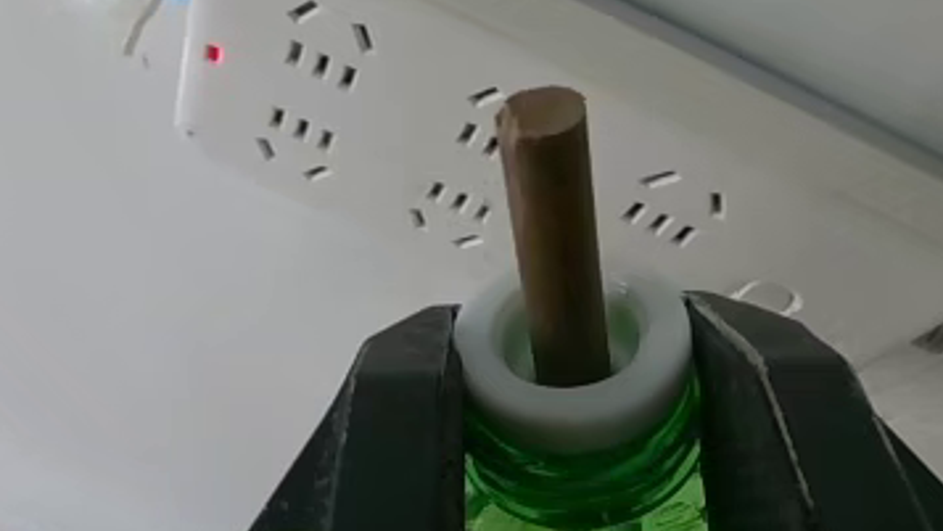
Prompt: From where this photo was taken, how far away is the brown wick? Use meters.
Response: 0.083 metres

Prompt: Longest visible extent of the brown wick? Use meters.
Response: 0.026 metres

